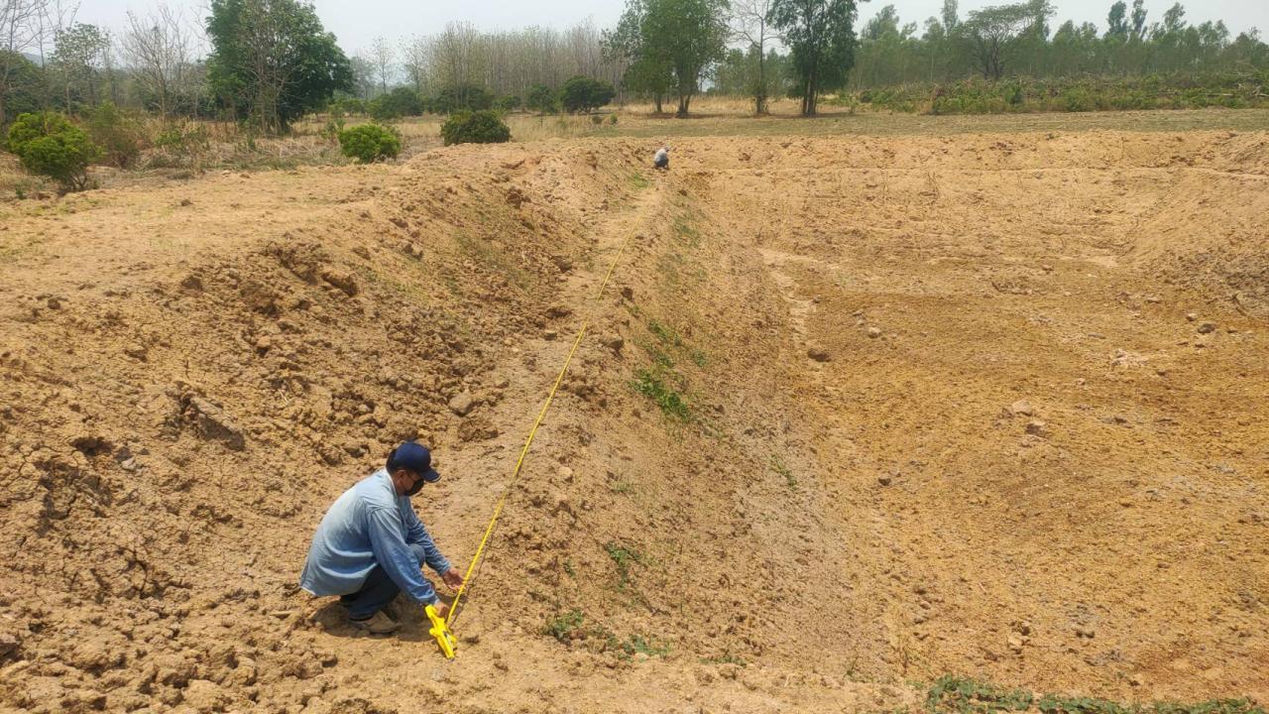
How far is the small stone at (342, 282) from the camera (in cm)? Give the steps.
Endpoints: (322, 271), (359, 290)
True span ≈ 38.3 cm
Span in pixels = √((359 − 322)² + (290 − 271)²) = 42 px
Focal length ≈ 790 px
Distance = focal length × true span / span in pixels = 790 × 38.3 / 42 = 720.4 cm
